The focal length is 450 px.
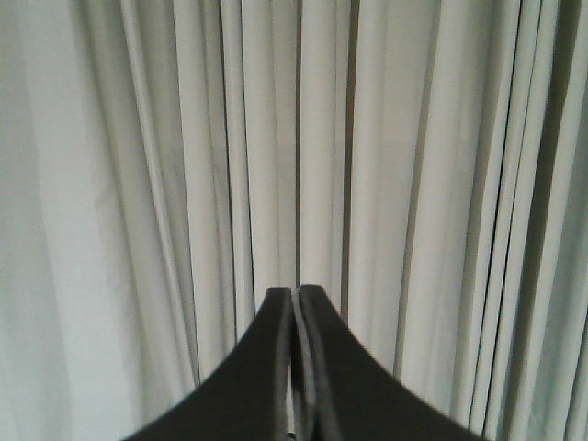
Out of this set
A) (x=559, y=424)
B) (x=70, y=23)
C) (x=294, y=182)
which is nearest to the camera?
(x=70, y=23)

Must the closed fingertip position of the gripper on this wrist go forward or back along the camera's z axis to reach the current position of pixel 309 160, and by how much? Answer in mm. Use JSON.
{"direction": "forward", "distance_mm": 814}

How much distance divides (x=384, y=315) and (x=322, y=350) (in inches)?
39.96

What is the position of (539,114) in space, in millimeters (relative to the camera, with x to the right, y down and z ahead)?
(464, -173, 877)

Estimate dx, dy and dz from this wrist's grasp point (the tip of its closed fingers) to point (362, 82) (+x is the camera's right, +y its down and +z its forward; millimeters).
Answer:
(130, -270, 771)

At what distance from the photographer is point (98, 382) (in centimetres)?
103.3

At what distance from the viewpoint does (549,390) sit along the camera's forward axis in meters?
1.13

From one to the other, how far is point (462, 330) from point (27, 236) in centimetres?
96.3

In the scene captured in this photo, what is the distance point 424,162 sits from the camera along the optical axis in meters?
0.92

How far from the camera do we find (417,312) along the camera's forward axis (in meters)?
1.05

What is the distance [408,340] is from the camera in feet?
3.54

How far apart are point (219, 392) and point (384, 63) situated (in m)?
0.89

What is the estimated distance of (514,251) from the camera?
39.15 inches

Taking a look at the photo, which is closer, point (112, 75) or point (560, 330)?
point (112, 75)

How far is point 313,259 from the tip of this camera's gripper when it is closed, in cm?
86.0

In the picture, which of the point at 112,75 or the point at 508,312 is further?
the point at 508,312

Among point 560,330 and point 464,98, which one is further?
point 560,330

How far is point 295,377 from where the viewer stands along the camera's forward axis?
0.11 metres

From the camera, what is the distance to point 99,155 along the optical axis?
854 mm

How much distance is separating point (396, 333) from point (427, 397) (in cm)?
23.1

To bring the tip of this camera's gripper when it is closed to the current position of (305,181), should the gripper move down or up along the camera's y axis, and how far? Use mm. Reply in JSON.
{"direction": "up", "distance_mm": 78}

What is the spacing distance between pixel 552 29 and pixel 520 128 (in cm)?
18.7

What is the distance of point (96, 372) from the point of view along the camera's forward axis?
40.45 inches

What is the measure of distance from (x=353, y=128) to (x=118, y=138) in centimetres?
46.7

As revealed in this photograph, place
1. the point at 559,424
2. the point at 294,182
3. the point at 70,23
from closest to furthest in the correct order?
the point at 70,23
the point at 294,182
the point at 559,424

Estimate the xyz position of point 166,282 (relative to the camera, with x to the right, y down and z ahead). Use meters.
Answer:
(-0.285, 0.172, 1.008)

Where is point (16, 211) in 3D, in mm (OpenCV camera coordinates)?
(-528, 13, 868)
